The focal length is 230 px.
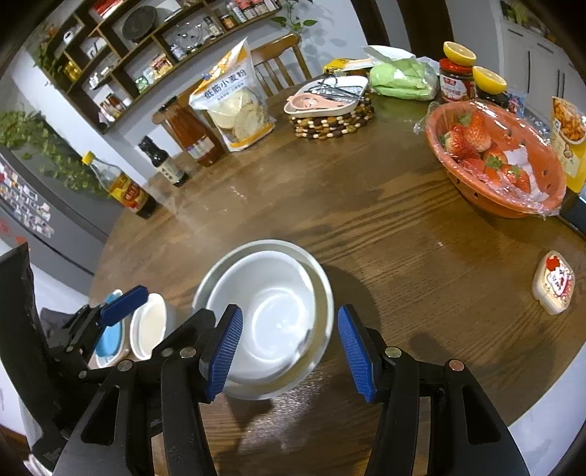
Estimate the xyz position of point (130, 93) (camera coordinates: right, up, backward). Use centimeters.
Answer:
(-92.6, 90.3, -81.1)

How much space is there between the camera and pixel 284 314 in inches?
8.58

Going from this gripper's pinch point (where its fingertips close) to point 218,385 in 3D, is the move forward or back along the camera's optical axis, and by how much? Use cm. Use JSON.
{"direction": "back", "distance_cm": 5.6}

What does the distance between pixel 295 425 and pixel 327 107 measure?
1.448 ft

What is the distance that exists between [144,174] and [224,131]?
4.184 feet

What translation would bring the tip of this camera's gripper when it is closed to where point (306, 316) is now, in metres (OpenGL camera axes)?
(0.013, -0.024, -0.075)

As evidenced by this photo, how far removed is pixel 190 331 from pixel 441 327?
19.9 cm

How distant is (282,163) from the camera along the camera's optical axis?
360 millimetres

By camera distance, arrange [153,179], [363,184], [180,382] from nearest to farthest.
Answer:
[180,382], [363,184], [153,179]

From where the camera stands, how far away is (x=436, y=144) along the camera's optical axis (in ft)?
0.56

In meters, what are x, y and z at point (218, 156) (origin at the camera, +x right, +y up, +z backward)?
(-0.166, 0.214, -0.465)

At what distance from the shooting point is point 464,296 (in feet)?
0.53

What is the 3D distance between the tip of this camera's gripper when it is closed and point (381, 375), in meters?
0.07

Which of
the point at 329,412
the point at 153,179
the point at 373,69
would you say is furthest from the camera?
the point at 153,179

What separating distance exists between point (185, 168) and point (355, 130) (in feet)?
1.49

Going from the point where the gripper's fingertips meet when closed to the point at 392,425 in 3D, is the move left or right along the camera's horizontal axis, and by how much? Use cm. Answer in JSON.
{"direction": "right", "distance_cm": 2.6}

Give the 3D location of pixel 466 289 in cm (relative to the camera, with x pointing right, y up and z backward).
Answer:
(16.4, -3.6, -16.3)

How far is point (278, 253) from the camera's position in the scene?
0.636 feet

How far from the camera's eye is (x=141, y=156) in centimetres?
126.5

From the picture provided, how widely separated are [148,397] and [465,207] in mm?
308

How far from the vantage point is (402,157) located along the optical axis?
0.27 metres

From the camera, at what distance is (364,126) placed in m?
0.33

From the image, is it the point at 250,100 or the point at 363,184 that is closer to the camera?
the point at 363,184

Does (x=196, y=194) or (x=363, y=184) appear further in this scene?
(x=196, y=194)

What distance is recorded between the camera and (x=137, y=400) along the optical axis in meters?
0.06

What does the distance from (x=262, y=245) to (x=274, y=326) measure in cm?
8.1
